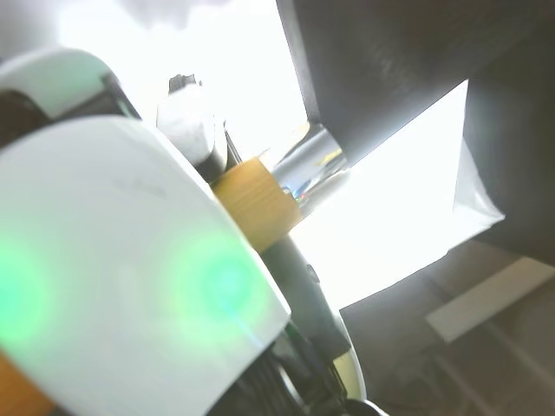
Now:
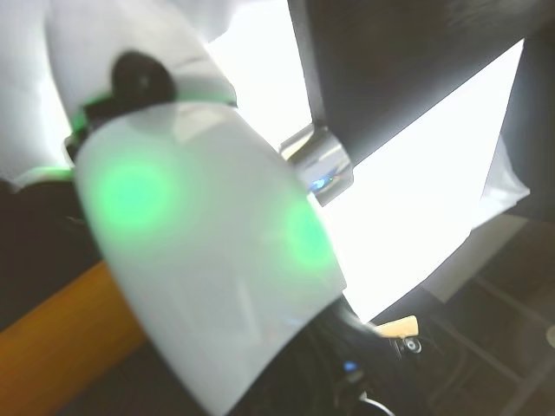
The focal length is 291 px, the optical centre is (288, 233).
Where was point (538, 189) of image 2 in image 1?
[513, 217]
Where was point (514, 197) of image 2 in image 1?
[488, 220]
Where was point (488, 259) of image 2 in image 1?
[504, 306]
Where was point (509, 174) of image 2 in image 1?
[480, 194]
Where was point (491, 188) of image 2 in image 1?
[461, 205]
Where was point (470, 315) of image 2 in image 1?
[475, 360]
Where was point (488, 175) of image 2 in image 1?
[457, 191]
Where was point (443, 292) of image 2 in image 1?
[449, 331]
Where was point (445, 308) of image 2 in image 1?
[449, 348]
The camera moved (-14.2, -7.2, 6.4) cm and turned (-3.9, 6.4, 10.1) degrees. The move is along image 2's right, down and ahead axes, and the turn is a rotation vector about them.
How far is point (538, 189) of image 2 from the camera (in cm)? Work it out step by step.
Match in image 1: (513, 217)
Lens distortion: too large to triangulate
Estimated depth ≈ 65.8 cm
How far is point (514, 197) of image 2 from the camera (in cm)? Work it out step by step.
Match in image 1: (488, 220)
Lens distortion: too large to triangulate
Estimated depth ≈ 64.0 cm
